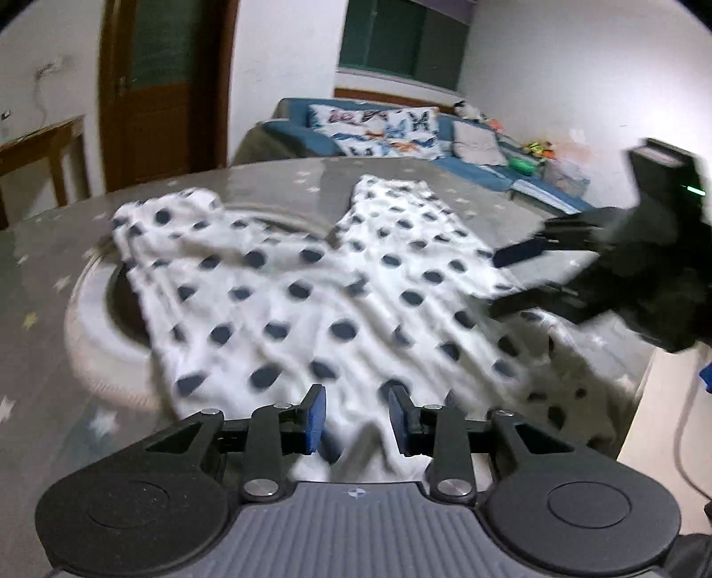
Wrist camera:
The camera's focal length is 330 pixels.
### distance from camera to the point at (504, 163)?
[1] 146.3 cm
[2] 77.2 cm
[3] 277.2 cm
[3]

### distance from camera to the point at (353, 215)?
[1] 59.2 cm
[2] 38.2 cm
[2]

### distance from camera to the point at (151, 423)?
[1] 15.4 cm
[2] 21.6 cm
[1]

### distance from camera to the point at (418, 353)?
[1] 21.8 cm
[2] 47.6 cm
[1]

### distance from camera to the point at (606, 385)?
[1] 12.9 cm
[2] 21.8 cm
[2]

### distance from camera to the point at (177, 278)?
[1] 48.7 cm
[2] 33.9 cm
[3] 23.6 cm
[3]

